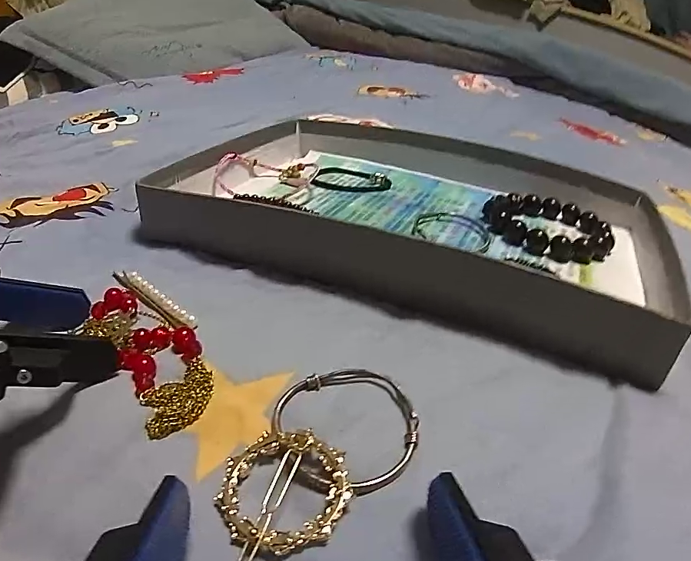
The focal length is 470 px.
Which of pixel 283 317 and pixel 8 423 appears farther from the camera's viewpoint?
pixel 283 317

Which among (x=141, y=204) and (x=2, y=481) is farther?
(x=141, y=204)

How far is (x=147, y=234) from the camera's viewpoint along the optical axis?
0.863 feet

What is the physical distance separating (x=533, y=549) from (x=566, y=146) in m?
0.57

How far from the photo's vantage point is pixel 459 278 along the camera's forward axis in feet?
0.62

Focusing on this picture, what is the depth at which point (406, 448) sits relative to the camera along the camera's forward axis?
0.456ft

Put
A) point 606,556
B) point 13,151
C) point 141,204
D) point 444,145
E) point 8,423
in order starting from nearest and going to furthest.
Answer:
point 606,556, point 8,423, point 141,204, point 444,145, point 13,151

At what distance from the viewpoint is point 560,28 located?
1835 millimetres

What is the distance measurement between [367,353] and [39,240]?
8.23 inches

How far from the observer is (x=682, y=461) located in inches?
5.14

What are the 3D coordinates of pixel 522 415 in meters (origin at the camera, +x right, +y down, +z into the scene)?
(0.063, 0.045, 0.153)

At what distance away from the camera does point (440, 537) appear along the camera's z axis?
10.0cm

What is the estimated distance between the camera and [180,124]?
0.49 m

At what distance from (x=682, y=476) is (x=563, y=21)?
2.32 m

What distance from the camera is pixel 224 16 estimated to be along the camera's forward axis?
3.336 ft

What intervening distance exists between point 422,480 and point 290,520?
0.04 meters

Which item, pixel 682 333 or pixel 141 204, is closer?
pixel 682 333

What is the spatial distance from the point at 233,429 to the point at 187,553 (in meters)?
0.05

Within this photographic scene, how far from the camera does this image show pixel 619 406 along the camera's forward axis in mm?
157

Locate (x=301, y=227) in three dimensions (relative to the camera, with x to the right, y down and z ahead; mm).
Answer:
(-19, -24, 213)

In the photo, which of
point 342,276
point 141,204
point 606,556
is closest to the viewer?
point 606,556

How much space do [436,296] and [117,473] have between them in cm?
14.2

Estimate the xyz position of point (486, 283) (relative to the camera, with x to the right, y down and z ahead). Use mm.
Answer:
(57, 0, 186)
